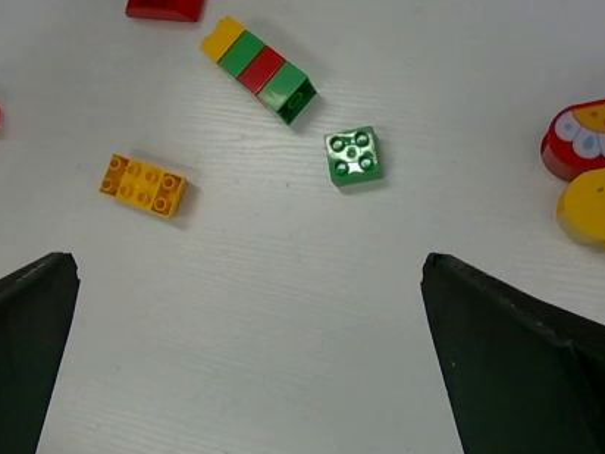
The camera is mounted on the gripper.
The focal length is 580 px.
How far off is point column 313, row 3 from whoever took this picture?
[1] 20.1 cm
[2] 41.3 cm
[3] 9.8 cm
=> 2
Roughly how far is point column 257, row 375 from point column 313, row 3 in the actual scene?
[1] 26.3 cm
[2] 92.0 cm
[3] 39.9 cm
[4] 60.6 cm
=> 1
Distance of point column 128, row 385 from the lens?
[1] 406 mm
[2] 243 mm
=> 1
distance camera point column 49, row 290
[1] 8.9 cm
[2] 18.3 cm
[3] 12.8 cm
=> 3
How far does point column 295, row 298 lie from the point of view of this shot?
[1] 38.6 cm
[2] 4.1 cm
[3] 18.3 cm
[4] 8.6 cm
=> 1
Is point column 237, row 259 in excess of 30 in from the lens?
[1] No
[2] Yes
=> 1
